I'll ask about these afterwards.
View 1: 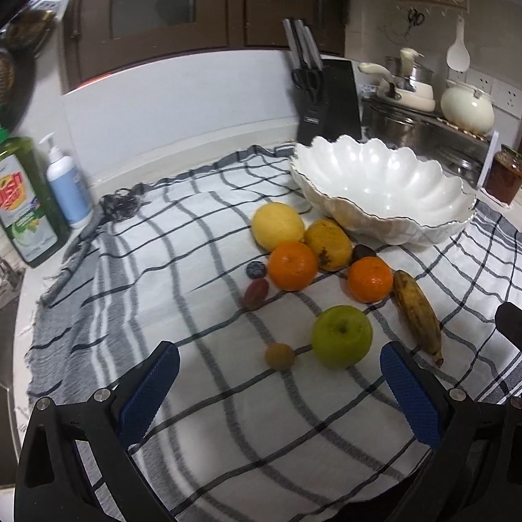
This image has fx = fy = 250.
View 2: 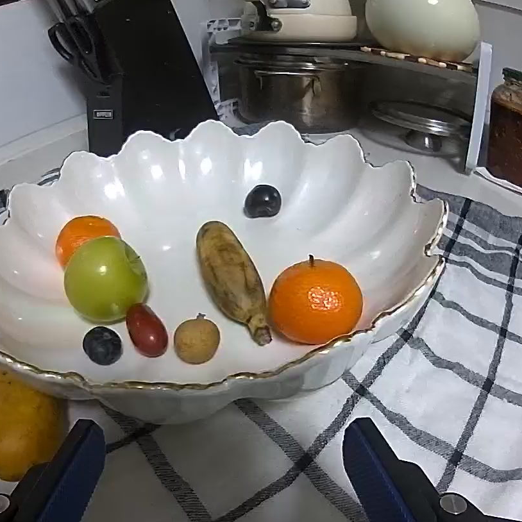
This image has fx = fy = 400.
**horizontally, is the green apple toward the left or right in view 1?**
Right

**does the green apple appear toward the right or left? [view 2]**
Left

